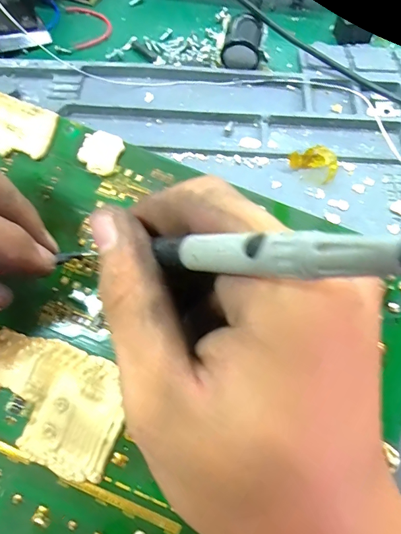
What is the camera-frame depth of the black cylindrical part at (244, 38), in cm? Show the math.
Opposite edges: (242, 14), (242, 69)
Real size across the line of sight ≈ 4.7 cm
Size in the image = 69 - 14 = 55 px
Focal length ≈ 380 px
Depth = focal length × real size / size in the image = 380 × 4.7 / 55 = 32.5 cm
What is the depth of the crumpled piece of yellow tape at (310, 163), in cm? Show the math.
Opposite edges: (289, 154), (334, 176)
Real size across the line of sight ≈ 3.7 cm
Size in the image = √((334 - 289)² + (176 - 154)²) = 50 px
Depth = focal length × real size / size in the image = 380 × 3.7 / 50 = 28.1 cm
